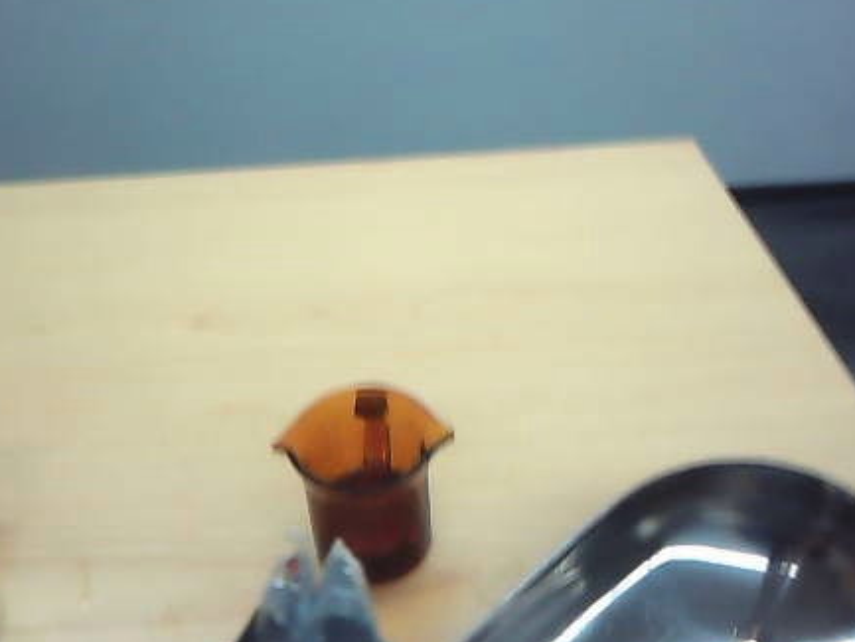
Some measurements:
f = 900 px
**Question:** which direction should the robot hand go, and how much, to face the shiny metal scoop at (729, 593) straight on
Roughly is fine.
**Answer:** Right: 12 centimeters, down: 20 centimeters.

**Question:** Along the gripper's forward direction, how far do the fingertips have left to the amber cup at (368, 481)? Roughly is fine.
**Answer:** 18 centimeters.

**Question:** Moving forward 9 centimeters along where it's aimed, does the hand stay short of the shiny metal scoop at (729, 593)? True or false?
**Answer:** True.

